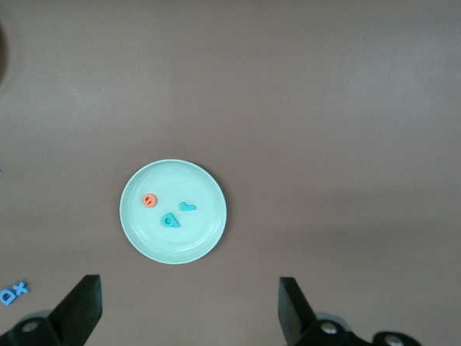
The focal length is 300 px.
The green plate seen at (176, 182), left of the hand or right of it?
[a] right
[b] left
Answer:
b
How far forward, along the gripper's axis, is the green plate from the tips of the jaws?
[a] 41 centimetres
[b] 65 centimetres
Answer:
a
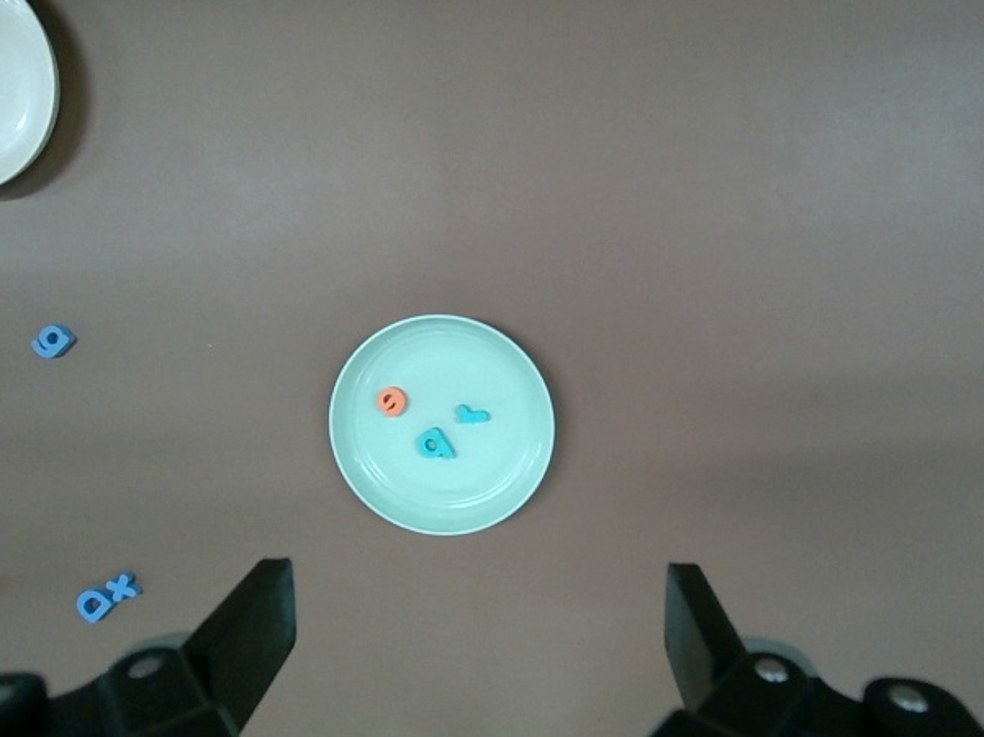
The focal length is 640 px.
The blue plate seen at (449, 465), left of the hand or right of it?
[a] left
[b] right
Answer:
a
How far forward, along the gripper's axis, is the blue plate from the tips of the jaws?
[a] 86 centimetres
[b] 41 centimetres
Answer:
b
